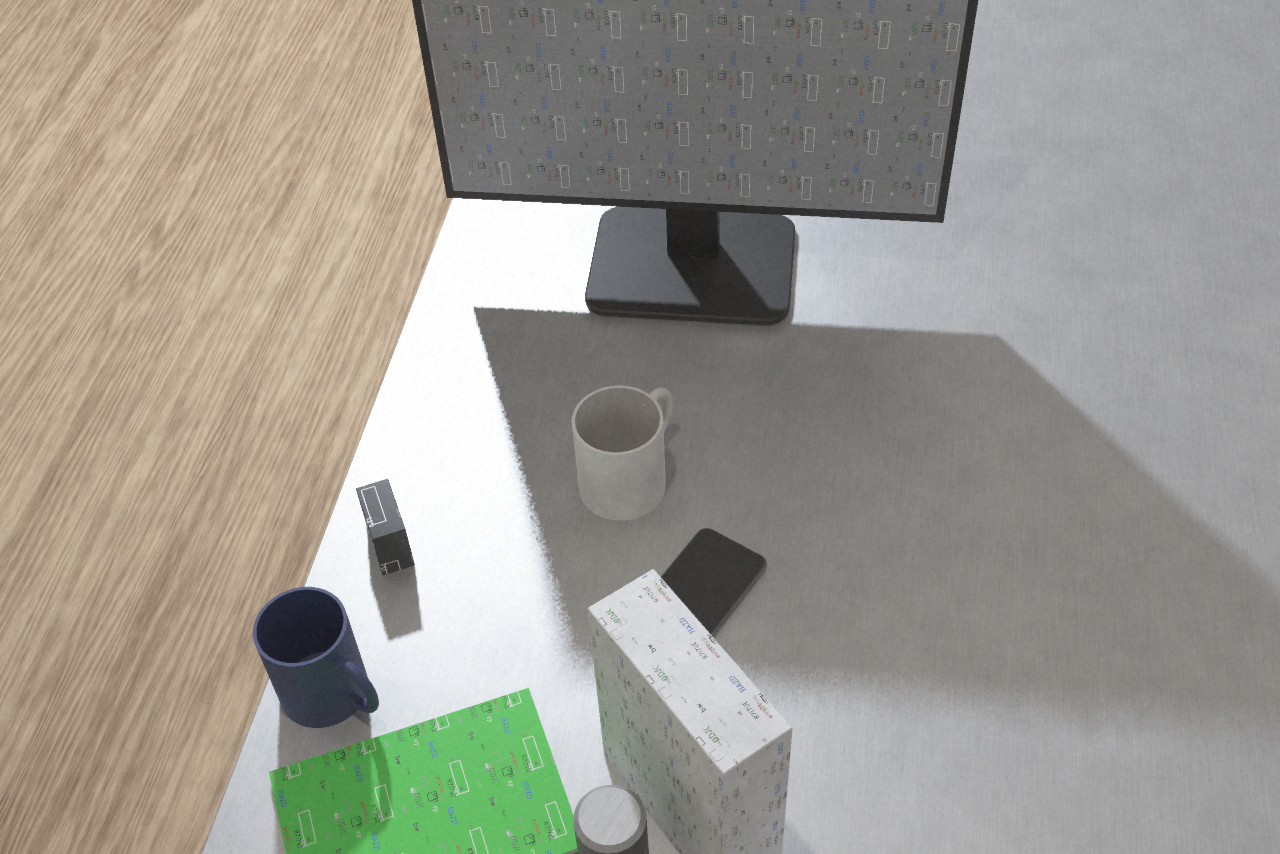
(1) How far away does the book located at <433, 789> sit from the point where this was shot in meters?
Solution: Around 1.23 m.
(2) Kindly provide the distance between the book located at <433, 789> and the monitor located at <699, 129>. Measure in meters.
Solution: Around 0.69 m.
(3) Which sits closer to the camera, the box located at <687, 725> or the point at <245, 39>, in this frame?
Solution: The box located at <687, 725>.
(4) So how far is the point at <77, 68> from the box located at <687, 725> in meters?
Solution: Around 2.52 m.
(5) I'd like the distance from the camera to the monitor located at <699, 129>. Measure in meters.
Solution: Around 1.49 m.
